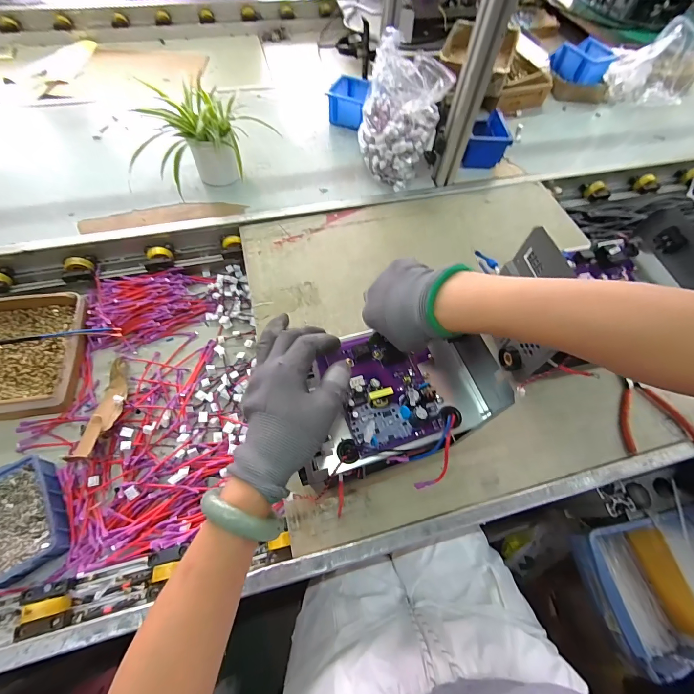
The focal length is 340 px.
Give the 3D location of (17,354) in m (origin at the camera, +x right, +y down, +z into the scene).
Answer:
(-0.573, 0.012, 0.596)

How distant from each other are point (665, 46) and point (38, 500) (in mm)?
1631

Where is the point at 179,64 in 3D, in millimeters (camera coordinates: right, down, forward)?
(-548, -925, 1120)

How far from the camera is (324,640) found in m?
0.46

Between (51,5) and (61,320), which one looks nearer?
(61,320)

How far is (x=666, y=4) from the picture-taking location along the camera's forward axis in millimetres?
1245

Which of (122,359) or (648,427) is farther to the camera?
(122,359)

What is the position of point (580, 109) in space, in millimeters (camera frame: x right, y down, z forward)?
(662, -674, 971)

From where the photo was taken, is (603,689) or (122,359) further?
(603,689)

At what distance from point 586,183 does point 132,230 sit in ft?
3.46

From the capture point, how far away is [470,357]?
395 mm

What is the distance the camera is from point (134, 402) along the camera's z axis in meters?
0.58

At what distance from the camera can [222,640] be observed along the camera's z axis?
27.3cm

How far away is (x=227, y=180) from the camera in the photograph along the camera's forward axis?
72.9 cm

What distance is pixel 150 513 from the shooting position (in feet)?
1.64

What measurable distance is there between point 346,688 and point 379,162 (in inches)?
32.93

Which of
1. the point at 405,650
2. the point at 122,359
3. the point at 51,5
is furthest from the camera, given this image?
the point at 51,5

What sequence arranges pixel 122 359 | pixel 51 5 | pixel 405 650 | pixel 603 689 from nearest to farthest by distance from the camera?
pixel 405 650, pixel 122 359, pixel 603 689, pixel 51 5

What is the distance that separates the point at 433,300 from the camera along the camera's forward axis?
0.915ft

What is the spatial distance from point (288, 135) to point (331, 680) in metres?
1.01

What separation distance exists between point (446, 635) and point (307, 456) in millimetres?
316

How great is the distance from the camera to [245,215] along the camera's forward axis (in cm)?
70.5

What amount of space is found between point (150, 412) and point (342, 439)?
1.264ft
